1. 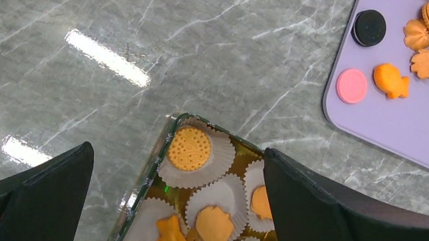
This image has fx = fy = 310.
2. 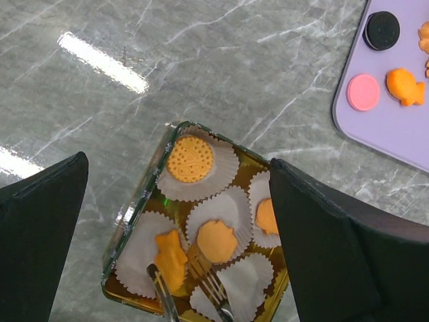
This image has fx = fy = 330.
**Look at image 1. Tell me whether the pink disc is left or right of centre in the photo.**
right

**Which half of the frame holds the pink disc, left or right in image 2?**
right

